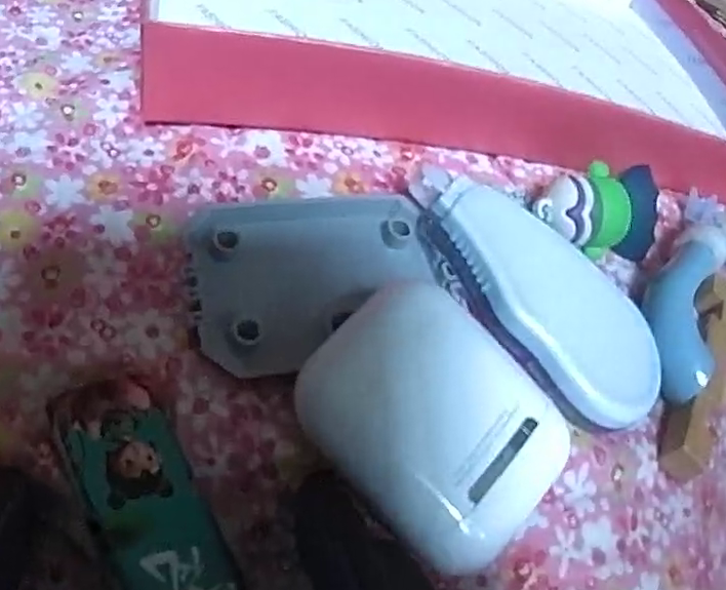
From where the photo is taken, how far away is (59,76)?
0.175 meters

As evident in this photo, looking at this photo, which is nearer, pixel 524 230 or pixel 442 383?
pixel 442 383

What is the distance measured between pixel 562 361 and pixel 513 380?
0.087 feet

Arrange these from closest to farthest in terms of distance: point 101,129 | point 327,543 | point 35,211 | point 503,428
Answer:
point 327,543 < point 503,428 < point 35,211 < point 101,129

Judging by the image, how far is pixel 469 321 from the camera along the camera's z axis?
0.128 metres

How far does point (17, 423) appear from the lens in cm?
11.0

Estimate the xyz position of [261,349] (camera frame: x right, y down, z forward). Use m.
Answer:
(-0.022, 0.012, 0.133)

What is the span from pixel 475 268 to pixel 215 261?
62 millimetres

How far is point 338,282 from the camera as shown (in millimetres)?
149

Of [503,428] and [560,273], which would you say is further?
[560,273]

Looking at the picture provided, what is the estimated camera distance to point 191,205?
15.6 cm

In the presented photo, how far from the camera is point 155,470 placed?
10.7cm

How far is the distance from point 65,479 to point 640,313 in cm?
15.1

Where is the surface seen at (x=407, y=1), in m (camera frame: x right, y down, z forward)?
(0.026, -0.123, 0.249)

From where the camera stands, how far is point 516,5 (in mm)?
282

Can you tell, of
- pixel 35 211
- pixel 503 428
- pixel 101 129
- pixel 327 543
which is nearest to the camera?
pixel 327 543

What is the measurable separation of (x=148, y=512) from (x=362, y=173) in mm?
113

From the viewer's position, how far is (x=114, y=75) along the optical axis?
0.179m

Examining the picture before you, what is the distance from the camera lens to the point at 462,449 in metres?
0.114

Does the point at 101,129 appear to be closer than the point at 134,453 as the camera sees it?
No

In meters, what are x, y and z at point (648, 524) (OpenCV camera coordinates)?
(0.077, 0.055, 0.142)

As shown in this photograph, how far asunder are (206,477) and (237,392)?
2.0 centimetres

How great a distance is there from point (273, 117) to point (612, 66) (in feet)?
0.621
